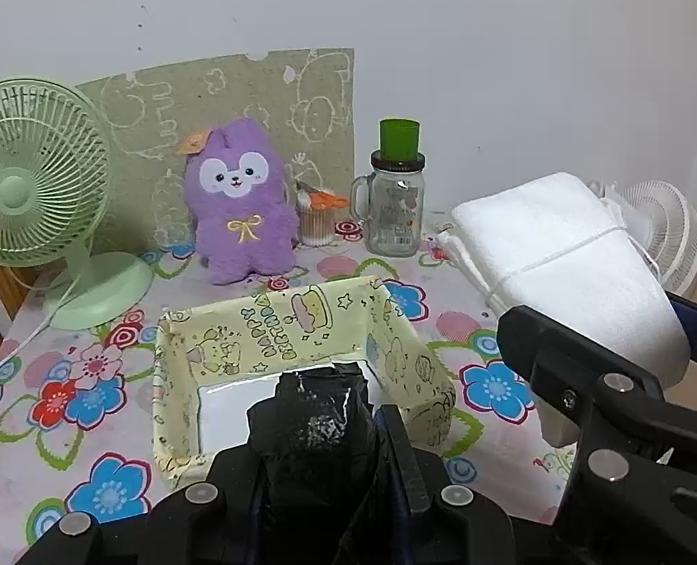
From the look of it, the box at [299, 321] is 36.7 cm from the camera.
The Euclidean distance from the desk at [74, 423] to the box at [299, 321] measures 25.5 cm.
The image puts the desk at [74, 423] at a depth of 33.7 cm.
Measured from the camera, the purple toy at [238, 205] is 51.2 cm away.
